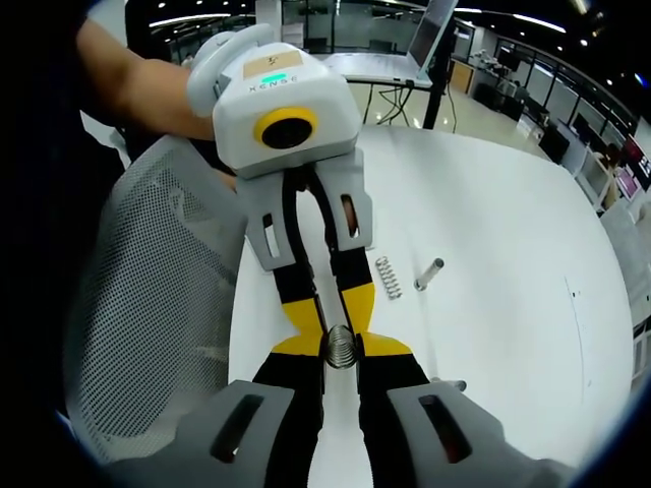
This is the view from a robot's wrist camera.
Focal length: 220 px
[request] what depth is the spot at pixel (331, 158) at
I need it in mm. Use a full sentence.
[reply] The camera sees the spot at pixel (331, 158) at a depth of 122 millimetres.
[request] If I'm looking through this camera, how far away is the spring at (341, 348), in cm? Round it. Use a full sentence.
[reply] The spring at (341, 348) appears at a camera distance of 11 centimetres.
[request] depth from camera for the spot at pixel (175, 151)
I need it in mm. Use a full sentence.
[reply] The camera is separated from the spot at pixel (175, 151) by 187 millimetres.
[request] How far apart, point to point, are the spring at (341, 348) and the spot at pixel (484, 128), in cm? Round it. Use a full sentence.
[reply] Between the spring at (341, 348) and the spot at pixel (484, 128), the distance is 342 centimetres.
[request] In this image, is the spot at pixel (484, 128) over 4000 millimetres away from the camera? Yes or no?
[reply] No.
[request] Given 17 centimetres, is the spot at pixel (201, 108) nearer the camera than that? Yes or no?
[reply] Yes.
